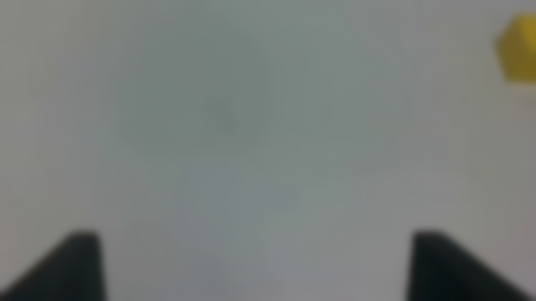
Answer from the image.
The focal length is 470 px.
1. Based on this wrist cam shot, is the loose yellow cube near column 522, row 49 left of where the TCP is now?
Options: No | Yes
No
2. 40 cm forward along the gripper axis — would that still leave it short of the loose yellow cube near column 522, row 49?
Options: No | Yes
No
